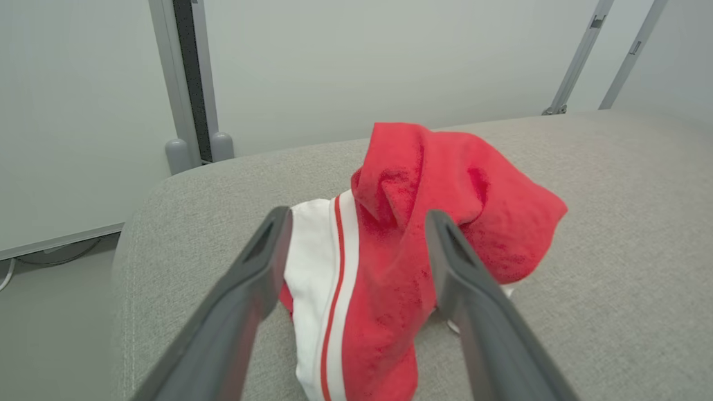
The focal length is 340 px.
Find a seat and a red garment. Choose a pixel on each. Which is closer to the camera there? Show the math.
Seat: at (648, 266), depth ≈ 29.0 cm
Red garment: at (406, 259), depth ≈ 15.5 cm
Comparison: 15.5 < 29.0
Answer: red garment
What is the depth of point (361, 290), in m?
0.174
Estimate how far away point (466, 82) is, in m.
0.874
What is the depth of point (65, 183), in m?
0.566
